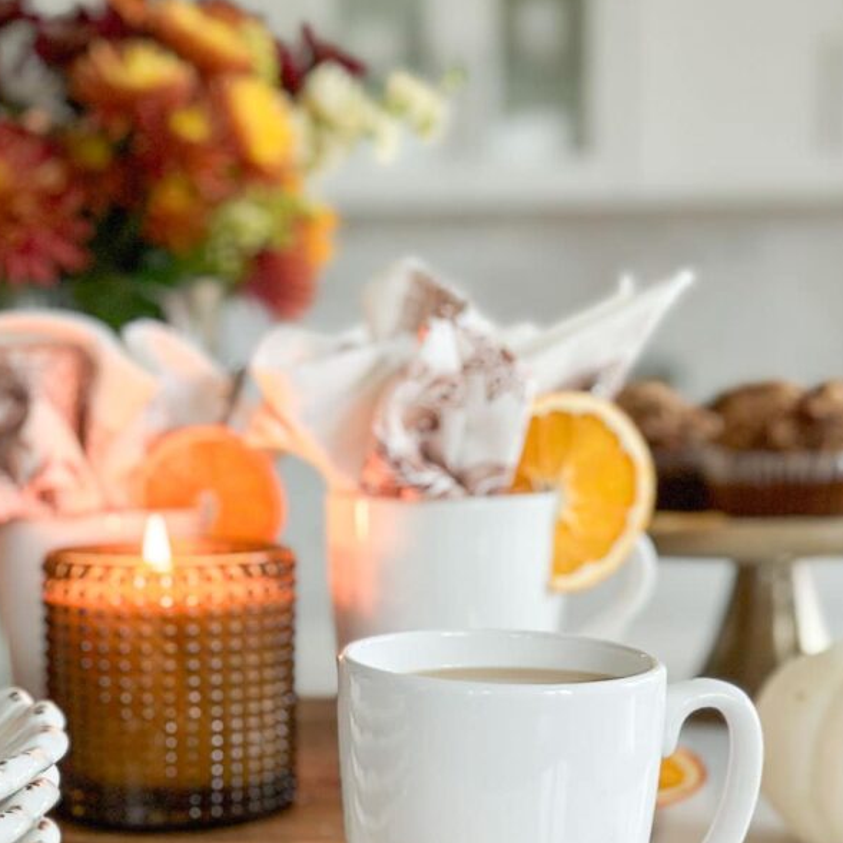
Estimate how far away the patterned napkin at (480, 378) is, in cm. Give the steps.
Edges: (249, 364), (625, 381)
True span ~ 19.9 cm
Span in pixels = sqrt((625 - 249)**2 + (381 - 364)**2) = 376 px
Focal length ~ 1730 px
Depth = focal length * true span / span in pixels = 1730 * 19.9 / 376 = 91.6 cm
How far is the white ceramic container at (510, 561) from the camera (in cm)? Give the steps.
Edges: (328, 572), (656, 572)
True span ~ 17.4 cm
Span in pixels = 656 - 328 = 328 px
Depth = focal length * true span / span in pixels = 1730 * 17.4 / 328 = 91.8 cm
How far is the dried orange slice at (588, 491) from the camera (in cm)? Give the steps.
Edges: (576, 393), (576, 591)
True span ~ 11.7 cm
Span in pixels = 591 - 393 = 198 px
Depth = focal length * true span / span in pixels = 1730 * 11.7 / 198 = 102.2 cm
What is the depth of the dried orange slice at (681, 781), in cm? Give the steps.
Edges: (681, 746), (681, 802)
True span ~ 3.3 cm
Span in pixels = 802 - 746 = 56 px
Depth = focal length * true span / span in pixels = 1730 * 3.3 / 56 = 101.9 cm
